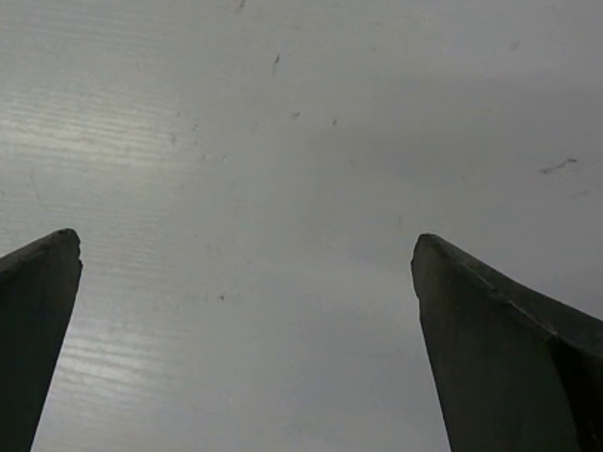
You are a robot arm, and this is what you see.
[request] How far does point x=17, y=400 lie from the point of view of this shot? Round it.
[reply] Estimated at 0.11 m.
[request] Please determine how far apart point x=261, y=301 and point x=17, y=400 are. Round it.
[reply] Best guess: 0.18 m.
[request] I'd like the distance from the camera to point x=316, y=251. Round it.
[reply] The camera is 0.29 m from point x=316, y=251.
